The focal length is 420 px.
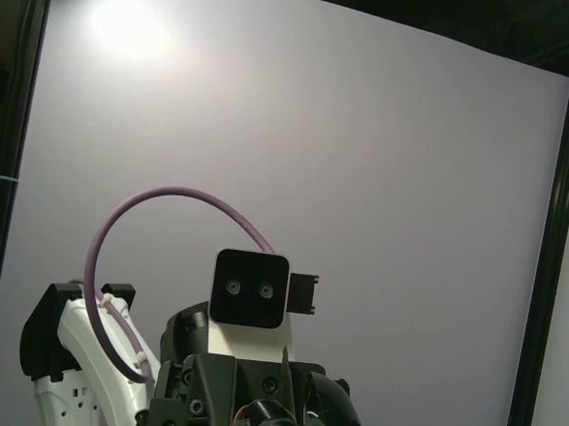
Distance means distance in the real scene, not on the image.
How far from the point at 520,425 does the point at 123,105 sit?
3.186 ft

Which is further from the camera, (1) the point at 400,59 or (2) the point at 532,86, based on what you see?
(2) the point at 532,86

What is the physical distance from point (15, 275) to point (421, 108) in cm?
76.2

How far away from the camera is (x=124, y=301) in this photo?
44.8 centimetres

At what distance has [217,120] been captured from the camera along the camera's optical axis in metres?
0.710

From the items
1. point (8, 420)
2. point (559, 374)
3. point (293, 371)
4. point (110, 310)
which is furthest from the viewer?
point (559, 374)

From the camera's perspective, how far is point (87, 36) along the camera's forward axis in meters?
0.657

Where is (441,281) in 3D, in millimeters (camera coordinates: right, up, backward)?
(304, -132, -823)

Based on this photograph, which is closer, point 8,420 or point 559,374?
point 8,420

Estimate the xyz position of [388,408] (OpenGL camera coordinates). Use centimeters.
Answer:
(19.9, -37.5, -81.1)

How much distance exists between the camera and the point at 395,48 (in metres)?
0.775

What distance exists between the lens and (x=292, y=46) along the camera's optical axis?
73.2cm

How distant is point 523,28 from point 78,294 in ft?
13.609

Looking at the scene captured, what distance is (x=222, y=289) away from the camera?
0.744 feet

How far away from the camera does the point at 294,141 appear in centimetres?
74.2

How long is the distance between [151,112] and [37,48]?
0.196 m

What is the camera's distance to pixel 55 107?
0.653 metres

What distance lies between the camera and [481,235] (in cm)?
83.6

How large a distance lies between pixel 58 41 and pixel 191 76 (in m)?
0.213

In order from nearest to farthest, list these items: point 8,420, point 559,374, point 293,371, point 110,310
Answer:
1. point 293,371
2. point 110,310
3. point 8,420
4. point 559,374

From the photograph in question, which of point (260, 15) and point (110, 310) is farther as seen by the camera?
point (260, 15)

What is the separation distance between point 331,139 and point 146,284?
41.1 cm

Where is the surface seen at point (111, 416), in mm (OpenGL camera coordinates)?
(-142, -168, -338)
